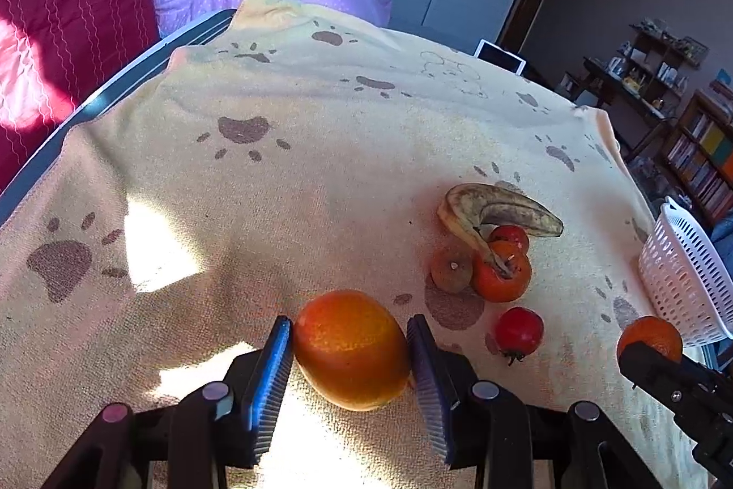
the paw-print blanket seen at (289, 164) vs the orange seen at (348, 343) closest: orange
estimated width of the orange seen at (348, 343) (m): 0.04
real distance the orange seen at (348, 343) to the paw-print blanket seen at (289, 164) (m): 0.17
